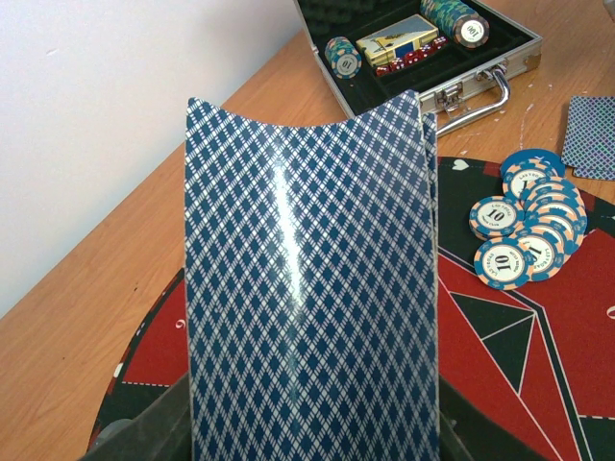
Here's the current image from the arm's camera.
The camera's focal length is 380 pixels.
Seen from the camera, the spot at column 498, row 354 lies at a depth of 25 centimetres.
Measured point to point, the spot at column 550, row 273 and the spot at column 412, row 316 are 25 centimetres apart.
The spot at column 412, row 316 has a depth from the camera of 7 centimetres.
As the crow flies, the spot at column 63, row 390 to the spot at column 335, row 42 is 53 centimetres.
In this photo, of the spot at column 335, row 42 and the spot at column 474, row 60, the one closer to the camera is the spot at column 474, row 60.
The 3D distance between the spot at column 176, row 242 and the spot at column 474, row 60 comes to 39 centimetres.
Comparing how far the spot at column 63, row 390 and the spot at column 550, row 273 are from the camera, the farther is the spot at column 63, row 390.
